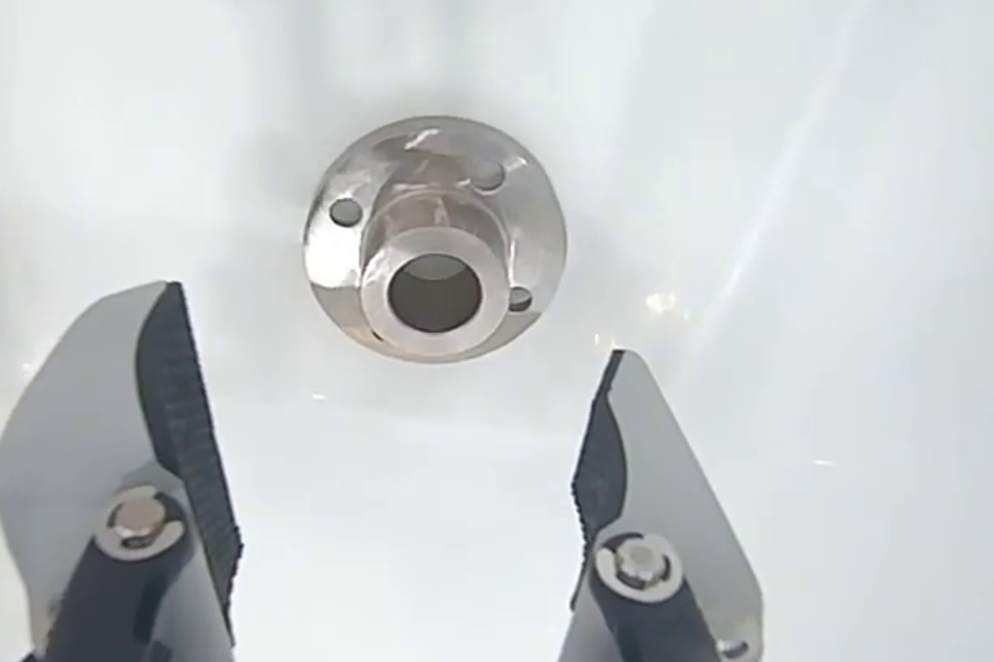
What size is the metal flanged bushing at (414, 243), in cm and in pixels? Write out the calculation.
Real size: about 5.5 cm
Edge pixels: (306, 271), (559, 208)
Size in pixels = sqrt((559 - 306)^2 + (271 - 208)^2) = 261 px
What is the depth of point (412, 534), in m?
0.231
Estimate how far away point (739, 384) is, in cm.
19.8
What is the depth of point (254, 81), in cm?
15.5
